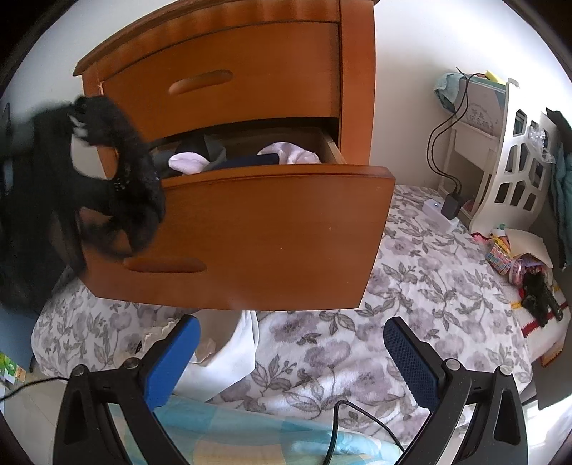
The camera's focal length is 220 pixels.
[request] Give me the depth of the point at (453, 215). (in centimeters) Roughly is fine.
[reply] I'd say 47 cm.
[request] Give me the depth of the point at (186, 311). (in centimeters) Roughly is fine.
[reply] I'd say 36 cm.
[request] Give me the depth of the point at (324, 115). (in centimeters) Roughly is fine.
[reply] I'd say 26 cm.
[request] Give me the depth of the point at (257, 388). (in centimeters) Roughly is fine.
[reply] I'd say 27 cm.
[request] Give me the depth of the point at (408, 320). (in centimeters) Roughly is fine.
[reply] I'd say 33 cm.
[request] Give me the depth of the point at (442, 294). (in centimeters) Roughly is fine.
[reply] I'd say 36 cm.
